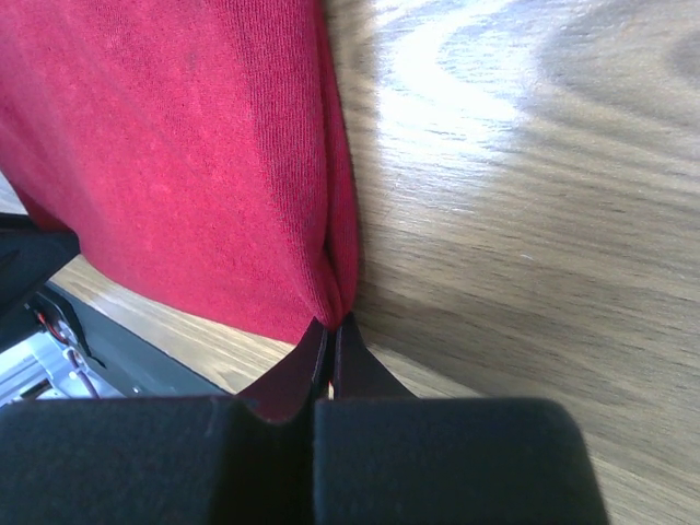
* **foreground pick, the spot at x=83, y=229 vs the spot at x=438, y=298:** the spot at x=438, y=298
* **the spot at x=435, y=318 → the spot at x=392, y=187 length:** 4.1cm
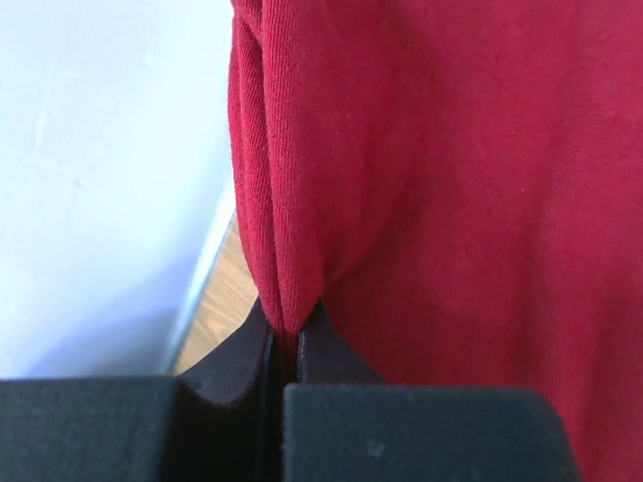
* **foreground pick, the spot at x=170, y=242 vs the spot at x=619, y=445:** the spot at x=619, y=445
* **the spot at x=223, y=350 → the spot at x=448, y=334 length:** 8.8cm
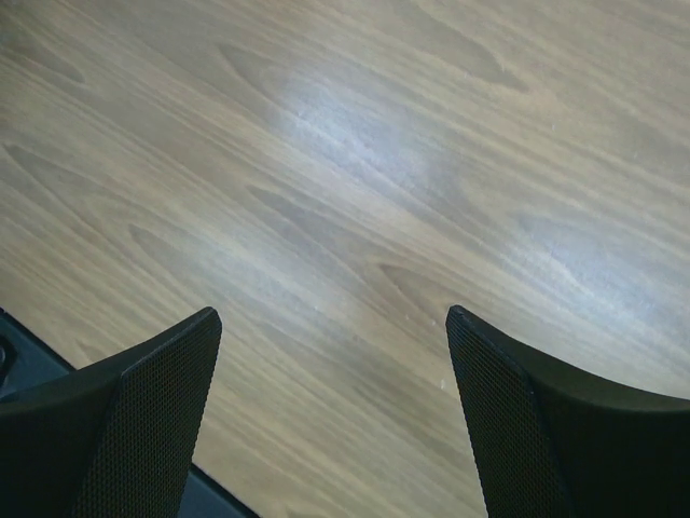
* **the spot at x=205, y=153 → the spot at x=368, y=471 length:** 22.9cm
